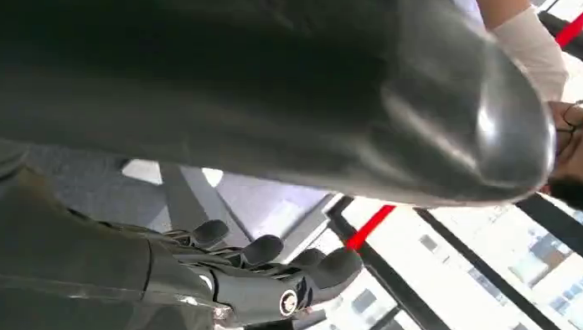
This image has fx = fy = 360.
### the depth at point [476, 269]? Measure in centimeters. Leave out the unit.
292.7

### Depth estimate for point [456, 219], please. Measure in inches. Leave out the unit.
121.5

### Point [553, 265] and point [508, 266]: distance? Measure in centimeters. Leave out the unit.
27.9

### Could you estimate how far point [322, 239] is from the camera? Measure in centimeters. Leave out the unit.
357.4

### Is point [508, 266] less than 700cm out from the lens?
Yes.

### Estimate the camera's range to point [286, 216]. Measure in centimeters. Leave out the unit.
318.7

